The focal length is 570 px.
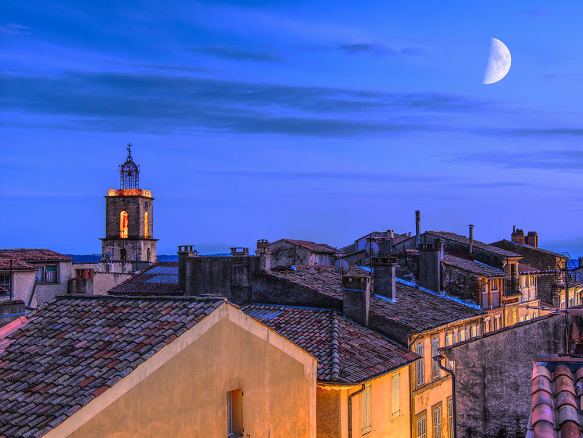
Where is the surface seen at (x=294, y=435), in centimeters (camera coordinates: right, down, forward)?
(6, 474, 1255)

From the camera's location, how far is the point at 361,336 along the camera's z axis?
18734 mm

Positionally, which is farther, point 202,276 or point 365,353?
point 202,276

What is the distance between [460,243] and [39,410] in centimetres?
3317

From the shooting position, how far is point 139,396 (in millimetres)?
8867

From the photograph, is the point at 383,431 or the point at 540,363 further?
the point at 383,431

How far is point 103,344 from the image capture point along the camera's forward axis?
1003 cm

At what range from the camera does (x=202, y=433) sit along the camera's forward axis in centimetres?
992

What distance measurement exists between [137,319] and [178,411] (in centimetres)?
213

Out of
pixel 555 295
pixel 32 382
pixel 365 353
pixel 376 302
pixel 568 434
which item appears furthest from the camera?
pixel 555 295

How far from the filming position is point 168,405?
929 cm

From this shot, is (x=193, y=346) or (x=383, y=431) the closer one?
(x=193, y=346)

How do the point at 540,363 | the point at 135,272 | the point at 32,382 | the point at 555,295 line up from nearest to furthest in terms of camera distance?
the point at 540,363
the point at 32,382
the point at 555,295
the point at 135,272

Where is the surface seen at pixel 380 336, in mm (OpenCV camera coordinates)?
(3021, 3991, 19531)

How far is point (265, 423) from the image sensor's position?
11.7m

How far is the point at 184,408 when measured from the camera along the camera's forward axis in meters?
9.62

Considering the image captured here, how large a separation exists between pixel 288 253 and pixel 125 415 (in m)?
29.6

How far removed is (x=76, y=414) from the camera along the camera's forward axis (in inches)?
310

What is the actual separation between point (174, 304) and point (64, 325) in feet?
7.38

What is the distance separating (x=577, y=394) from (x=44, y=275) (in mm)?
37611

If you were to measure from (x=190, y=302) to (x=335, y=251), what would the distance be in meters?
29.0

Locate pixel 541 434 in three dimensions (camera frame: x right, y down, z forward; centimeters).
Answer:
(211, 181, 484)

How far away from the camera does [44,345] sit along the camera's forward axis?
34.8 feet
